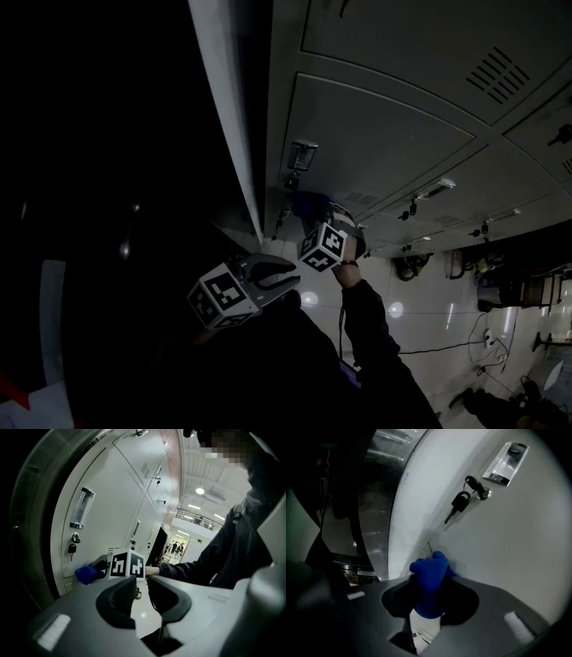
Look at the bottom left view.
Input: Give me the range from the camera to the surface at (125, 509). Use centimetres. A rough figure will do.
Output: 27 cm
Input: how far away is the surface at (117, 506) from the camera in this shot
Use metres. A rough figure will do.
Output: 0.23 m
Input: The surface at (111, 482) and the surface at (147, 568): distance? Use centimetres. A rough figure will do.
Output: 30 cm
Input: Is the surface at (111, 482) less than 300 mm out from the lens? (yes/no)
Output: Yes
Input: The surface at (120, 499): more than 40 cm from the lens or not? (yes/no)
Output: No
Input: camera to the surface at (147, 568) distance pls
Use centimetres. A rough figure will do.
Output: 22 cm
